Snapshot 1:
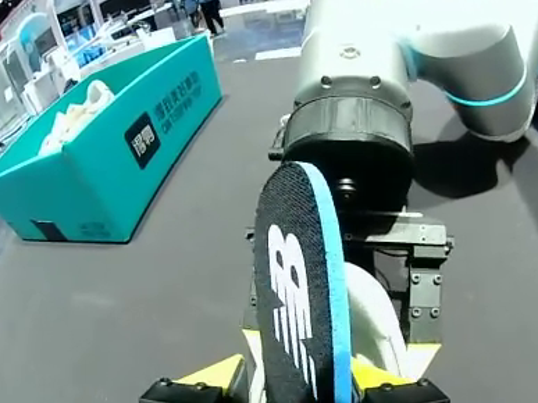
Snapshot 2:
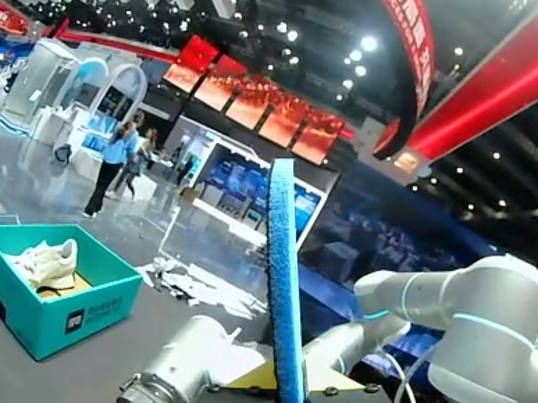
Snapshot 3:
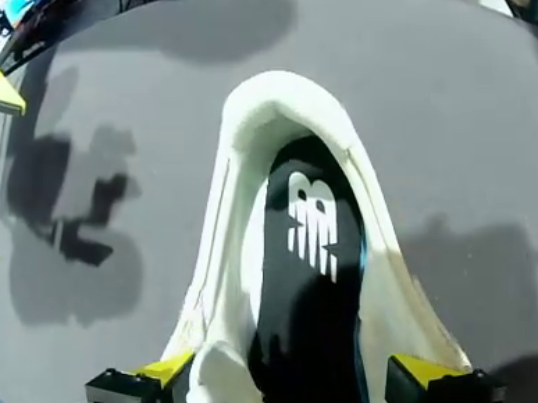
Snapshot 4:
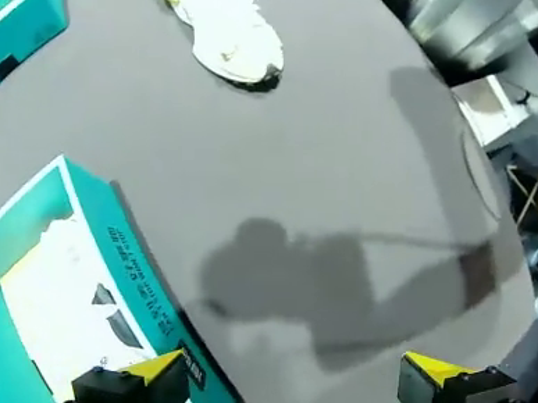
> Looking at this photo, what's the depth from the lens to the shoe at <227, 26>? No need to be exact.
381 mm.
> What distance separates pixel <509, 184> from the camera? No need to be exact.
1362 mm.
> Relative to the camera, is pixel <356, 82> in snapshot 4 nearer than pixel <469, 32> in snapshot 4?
Yes.
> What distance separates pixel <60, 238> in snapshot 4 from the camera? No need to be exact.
299 mm.
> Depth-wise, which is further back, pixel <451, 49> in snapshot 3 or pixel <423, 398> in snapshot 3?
Pixel <451, 49> in snapshot 3.
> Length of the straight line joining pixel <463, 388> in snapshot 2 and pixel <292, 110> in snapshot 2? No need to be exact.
7141 mm.
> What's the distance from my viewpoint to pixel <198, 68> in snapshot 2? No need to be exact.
6793 mm.
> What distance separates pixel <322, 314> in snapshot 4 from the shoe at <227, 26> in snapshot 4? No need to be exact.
446 mm.
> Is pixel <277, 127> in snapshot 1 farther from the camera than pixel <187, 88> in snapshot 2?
No.
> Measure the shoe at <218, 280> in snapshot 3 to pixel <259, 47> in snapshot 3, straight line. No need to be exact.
226 mm.
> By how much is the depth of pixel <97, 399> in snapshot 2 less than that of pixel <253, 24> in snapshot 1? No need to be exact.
4332 mm.
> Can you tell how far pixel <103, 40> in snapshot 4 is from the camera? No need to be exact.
427 mm.
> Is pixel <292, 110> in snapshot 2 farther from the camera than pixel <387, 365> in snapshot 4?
Yes.
